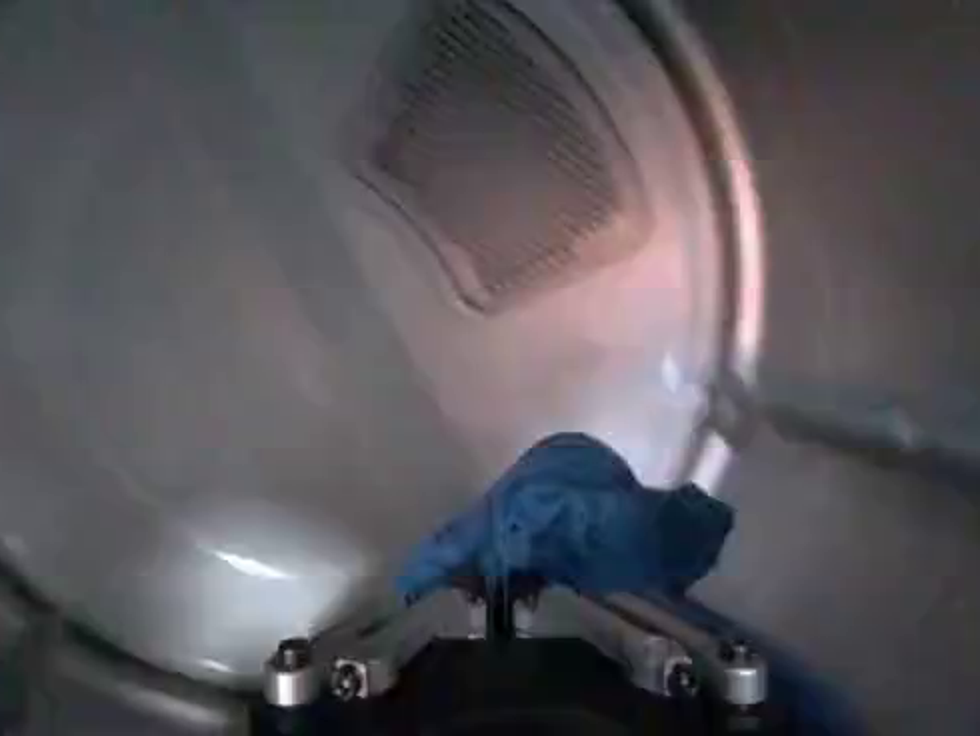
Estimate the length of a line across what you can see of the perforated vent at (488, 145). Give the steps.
Real span ~ 21.6 cm
Endpoints: (402, 39), (588, 269)
Apparent span = sqrt((588 - 402)**2 + (269 - 39)**2) = 296 px
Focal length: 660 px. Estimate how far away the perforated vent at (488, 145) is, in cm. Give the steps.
Distance = focal length * real span / apparent span = 660 * 21.6 / 296 = 48.2 cm
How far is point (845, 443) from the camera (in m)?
0.43
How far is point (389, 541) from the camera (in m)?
0.53
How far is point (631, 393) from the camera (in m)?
0.53
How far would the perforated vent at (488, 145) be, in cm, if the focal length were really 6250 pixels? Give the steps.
Distance = focal length * real span / apparent span = 6250 * 21.6 / 296 = 456.1 cm
